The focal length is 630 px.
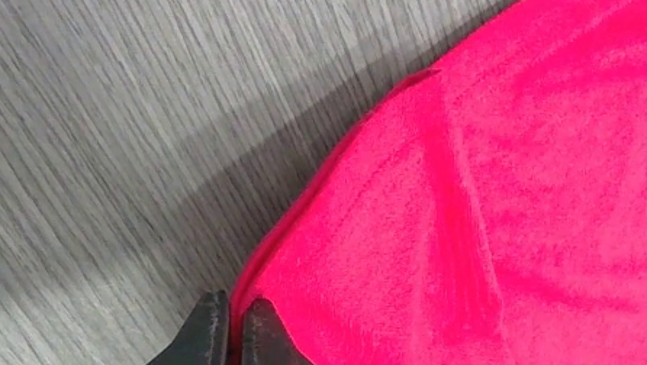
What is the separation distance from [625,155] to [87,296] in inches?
7.68

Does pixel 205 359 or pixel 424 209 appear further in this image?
pixel 424 209

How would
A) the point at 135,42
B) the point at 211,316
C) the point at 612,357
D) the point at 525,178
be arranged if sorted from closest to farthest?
the point at 211,316
the point at 135,42
the point at 525,178
the point at 612,357

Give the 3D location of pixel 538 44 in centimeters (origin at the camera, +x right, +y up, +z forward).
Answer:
(6.6, 4.3, 20.9)

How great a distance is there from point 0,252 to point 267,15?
0.290ft

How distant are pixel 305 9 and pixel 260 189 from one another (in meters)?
0.05

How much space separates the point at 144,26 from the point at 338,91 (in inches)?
2.25

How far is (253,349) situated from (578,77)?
6.42 inches

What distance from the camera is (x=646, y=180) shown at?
0.828ft

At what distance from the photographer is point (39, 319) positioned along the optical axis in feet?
0.48

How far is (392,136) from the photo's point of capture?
0.615 ft

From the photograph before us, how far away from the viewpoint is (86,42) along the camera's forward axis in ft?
0.46

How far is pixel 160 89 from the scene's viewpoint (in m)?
0.15

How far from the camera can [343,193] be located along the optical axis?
18.1 cm

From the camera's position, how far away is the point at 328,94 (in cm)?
17.8

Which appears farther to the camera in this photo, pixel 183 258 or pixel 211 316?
pixel 183 258

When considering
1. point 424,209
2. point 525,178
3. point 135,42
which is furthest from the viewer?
point 525,178

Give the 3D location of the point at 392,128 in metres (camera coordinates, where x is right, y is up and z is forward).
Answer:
(0.019, 0.015, 0.187)

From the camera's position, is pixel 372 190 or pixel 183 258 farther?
pixel 372 190

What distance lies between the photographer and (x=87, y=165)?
0.479ft

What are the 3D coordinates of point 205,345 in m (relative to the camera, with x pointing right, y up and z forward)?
(-0.020, -0.028, 0.103)

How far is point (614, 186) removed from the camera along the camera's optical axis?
24.4 cm

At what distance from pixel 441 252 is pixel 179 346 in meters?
0.12
